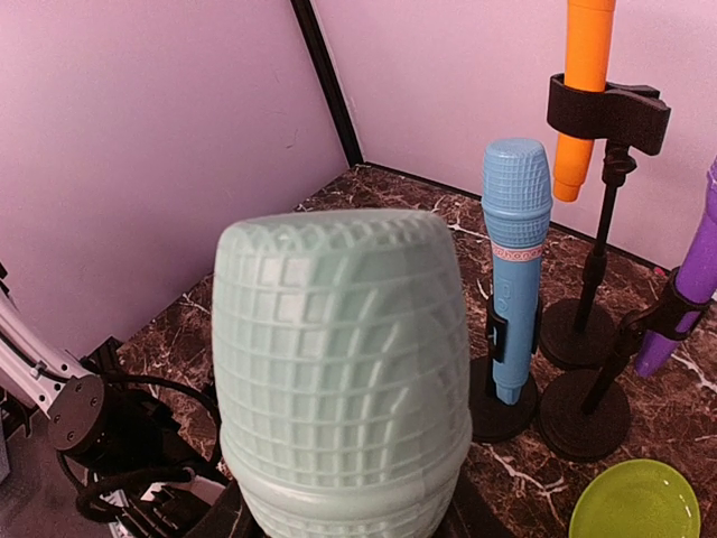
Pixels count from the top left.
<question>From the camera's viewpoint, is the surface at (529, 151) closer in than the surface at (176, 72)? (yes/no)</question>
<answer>Yes.</answer>
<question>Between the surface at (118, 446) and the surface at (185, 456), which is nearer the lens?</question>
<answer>The surface at (118, 446) is the nearer one.</answer>
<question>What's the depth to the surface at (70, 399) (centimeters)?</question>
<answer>It's about 18.7 centimeters away.</answer>
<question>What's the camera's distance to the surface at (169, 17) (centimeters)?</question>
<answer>Maybe 55.0 centimeters.</answer>
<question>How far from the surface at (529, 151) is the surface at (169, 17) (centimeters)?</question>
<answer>Somewhere around 68.9 centimeters.</answer>
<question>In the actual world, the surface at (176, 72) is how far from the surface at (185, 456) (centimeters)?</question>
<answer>66.5 centimeters</answer>
